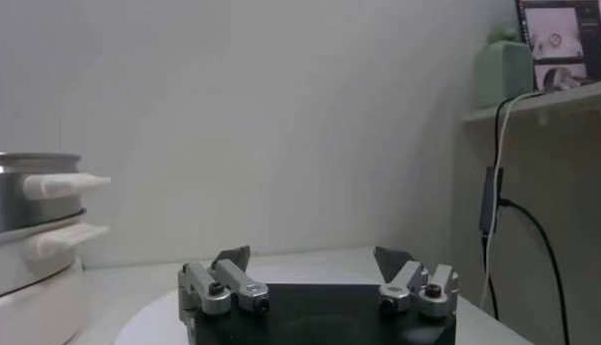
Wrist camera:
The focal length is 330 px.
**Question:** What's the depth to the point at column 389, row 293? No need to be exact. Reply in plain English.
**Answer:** Looks like 15 centimetres.

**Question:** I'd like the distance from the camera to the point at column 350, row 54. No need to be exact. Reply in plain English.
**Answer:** Approximately 73 centimetres.

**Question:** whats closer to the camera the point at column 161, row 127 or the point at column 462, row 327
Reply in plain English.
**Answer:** The point at column 462, row 327.

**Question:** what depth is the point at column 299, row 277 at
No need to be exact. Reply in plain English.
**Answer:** The depth is 57 centimetres.

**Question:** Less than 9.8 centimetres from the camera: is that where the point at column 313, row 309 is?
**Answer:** No.

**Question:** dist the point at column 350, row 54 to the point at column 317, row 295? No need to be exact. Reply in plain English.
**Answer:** Approximately 66 centimetres.

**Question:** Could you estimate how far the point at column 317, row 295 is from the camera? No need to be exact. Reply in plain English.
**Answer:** About 16 centimetres.

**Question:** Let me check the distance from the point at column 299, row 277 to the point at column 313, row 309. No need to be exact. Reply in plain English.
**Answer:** Just about 44 centimetres.

